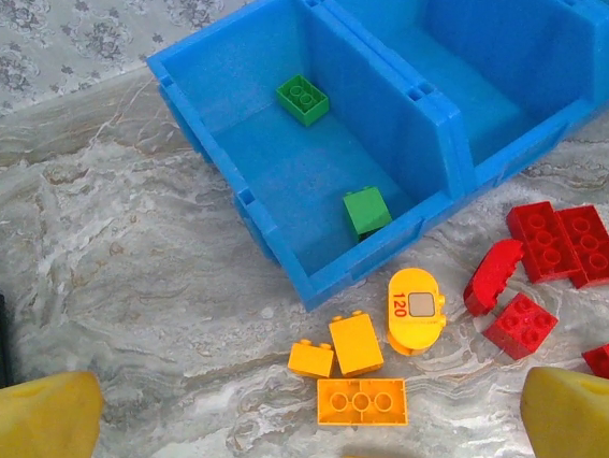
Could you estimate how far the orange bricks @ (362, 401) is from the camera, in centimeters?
31 cm
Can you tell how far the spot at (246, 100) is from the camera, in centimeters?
44 cm
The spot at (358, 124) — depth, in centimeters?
40 cm
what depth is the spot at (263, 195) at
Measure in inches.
16 in
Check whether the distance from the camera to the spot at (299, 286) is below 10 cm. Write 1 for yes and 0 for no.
0
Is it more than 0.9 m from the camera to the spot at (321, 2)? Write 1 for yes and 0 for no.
0
